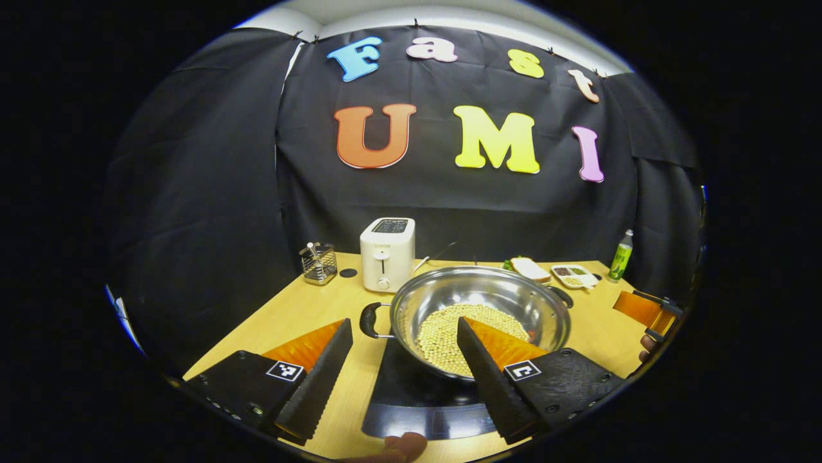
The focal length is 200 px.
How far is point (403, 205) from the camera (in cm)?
78.5
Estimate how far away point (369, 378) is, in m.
0.235
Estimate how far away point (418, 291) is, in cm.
32.7
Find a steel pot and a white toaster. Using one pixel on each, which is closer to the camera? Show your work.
Steel pot: at (492, 287), depth ≈ 35.8 cm
White toaster: at (386, 238), depth ≈ 45.5 cm
Compare the depths: 35.8 < 45.5
Answer: steel pot
